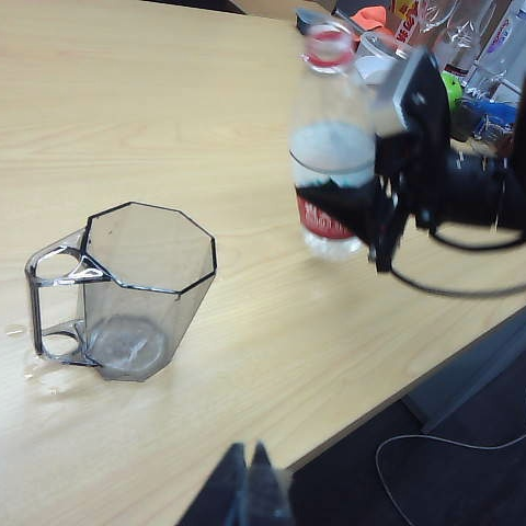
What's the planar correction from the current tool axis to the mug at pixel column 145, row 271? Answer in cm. left: 9.7 cm; down: 9.1 cm
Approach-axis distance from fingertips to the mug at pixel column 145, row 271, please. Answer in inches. approx. 9.1 in
